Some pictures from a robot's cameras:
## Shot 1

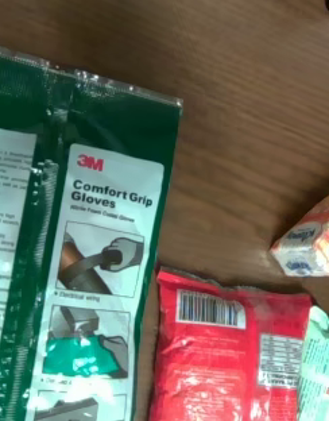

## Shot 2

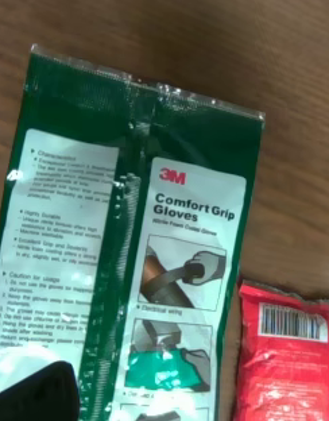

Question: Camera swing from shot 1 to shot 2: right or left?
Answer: left

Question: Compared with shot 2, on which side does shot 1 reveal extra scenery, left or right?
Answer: right

